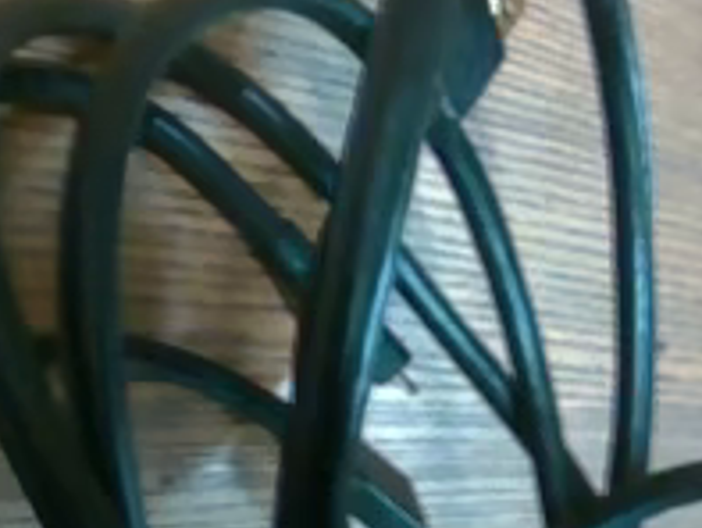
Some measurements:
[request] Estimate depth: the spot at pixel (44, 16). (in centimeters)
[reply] The camera is 13.7 centimeters from the spot at pixel (44, 16).
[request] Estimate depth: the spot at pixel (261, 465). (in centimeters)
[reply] The camera is 19.3 centimeters from the spot at pixel (261, 465).
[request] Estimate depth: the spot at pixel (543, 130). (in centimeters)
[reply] The camera is 24.0 centimeters from the spot at pixel (543, 130).
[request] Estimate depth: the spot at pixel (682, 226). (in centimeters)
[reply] The camera is 28.7 centimeters from the spot at pixel (682, 226).
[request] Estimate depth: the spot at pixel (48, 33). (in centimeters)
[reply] The camera is 13.9 centimeters from the spot at pixel (48, 33).
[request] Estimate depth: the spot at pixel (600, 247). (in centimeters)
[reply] The camera is 26.2 centimeters from the spot at pixel (600, 247).
